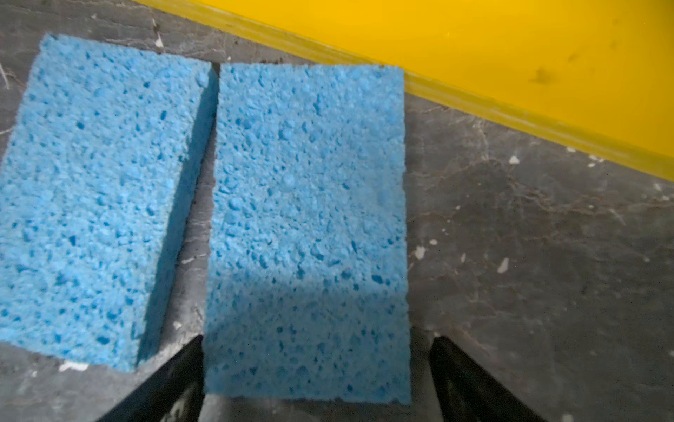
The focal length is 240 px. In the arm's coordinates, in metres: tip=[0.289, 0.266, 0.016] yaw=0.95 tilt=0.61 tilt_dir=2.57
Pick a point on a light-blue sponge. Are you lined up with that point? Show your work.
Light-blue sponge: at (101, 163)
Where the gripper would land if it went straight down: (319, 347)
Error right in the image ≈ -0.088 m
Error up in the image ≈ 0.068 m
Image right, in the arm's axes = (cos(yaw), sin(yaw)) = (cos(0.95), sin(0.95)) = (0.582, 0.813)
Image up, in the arm's axes = (-sin(yaw), cos(yaw)) = (-0.813, 0.582)
Move = error right × image right + error up × image up = -0.088 × (0.582, 0.813) + 0.068 × (-0.813, 0.582) = (-0.106, -0.032) m
Target = tip + move = (0.289, 0.266) + (-0.106, -0.032) = (0.183, 0.234) m
Length of the move = √((-0.106)² + (-0.032)²) = 0.111 m
Lined up (within 0.02 m)? 0.111 ≥ 0.02, so no
